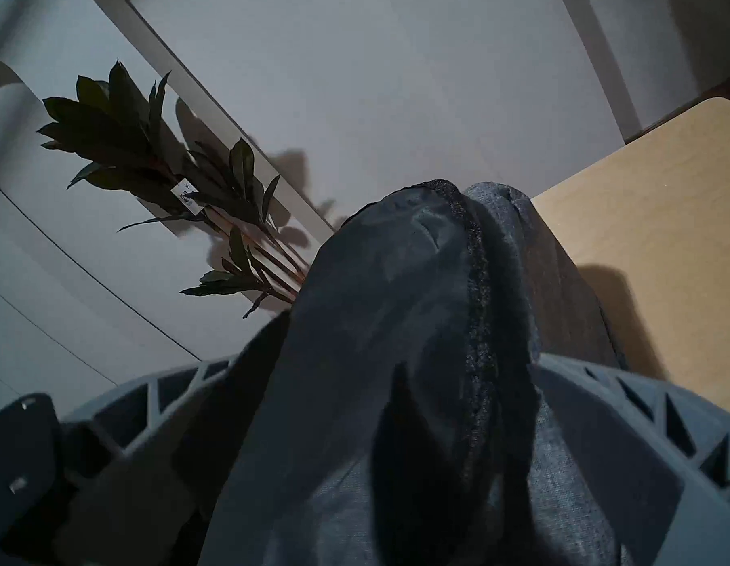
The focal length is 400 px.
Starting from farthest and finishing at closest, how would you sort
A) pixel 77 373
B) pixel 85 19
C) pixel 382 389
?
1. pixel 77 373
2. pixel 85 19
3. pixel 382 389

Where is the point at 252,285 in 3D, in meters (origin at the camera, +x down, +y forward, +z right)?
(0.012, 1.605, -0.452)

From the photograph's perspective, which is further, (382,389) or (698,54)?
(698,54)

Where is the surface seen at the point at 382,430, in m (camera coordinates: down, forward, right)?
(0.051, 0.137, 0.006)

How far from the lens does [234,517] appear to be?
16.3cm

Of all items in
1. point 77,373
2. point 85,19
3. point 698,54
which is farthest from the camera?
point 77,373

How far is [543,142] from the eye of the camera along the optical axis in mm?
1418

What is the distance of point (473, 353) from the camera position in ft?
0.46

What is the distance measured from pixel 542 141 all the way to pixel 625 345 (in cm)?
137.1

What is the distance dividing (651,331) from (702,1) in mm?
1843

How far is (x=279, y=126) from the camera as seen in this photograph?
1.62 meters

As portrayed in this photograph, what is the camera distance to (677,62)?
51.69 inches

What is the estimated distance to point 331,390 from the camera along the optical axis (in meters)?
0.17

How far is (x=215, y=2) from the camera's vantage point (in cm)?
133.1

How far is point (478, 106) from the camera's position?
135.2cm

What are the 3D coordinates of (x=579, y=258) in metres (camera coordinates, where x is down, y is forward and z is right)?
(-0.022, 0.368, 0.212)

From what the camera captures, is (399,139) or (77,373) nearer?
(399,139)

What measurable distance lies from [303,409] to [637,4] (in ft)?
6.12

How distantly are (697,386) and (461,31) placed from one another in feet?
4.38

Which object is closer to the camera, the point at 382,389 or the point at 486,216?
the point at 382,389

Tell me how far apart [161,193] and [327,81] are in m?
0.76

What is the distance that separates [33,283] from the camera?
6.404 feet

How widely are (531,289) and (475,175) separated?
1652 millimetres
